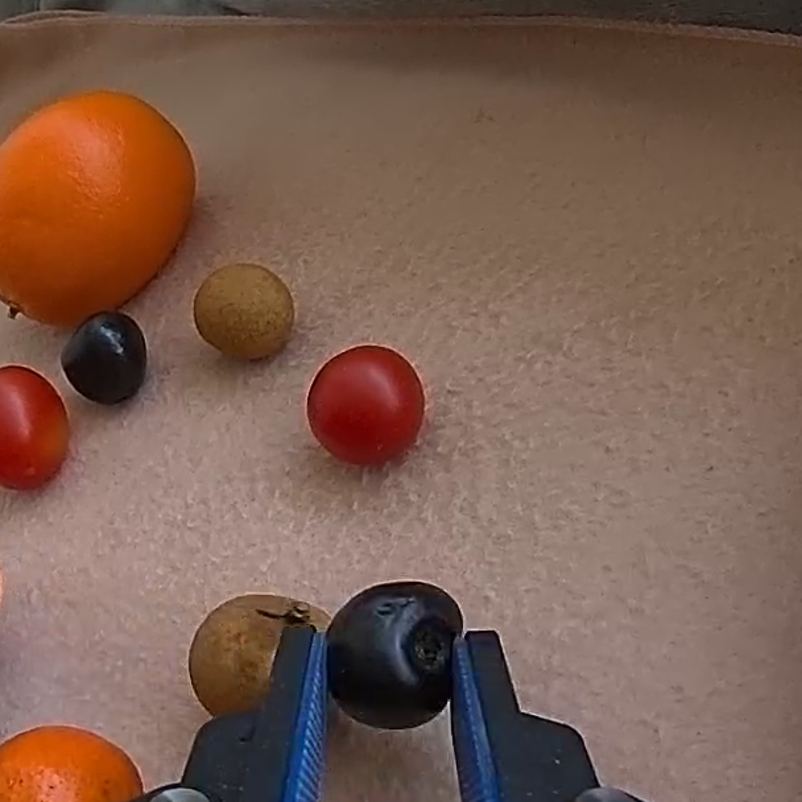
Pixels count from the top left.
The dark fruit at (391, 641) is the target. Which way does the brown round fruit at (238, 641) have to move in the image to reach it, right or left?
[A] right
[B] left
[A]
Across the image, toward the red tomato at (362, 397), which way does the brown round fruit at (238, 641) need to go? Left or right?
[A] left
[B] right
[B]
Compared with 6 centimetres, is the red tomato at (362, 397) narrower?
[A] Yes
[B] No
[A]
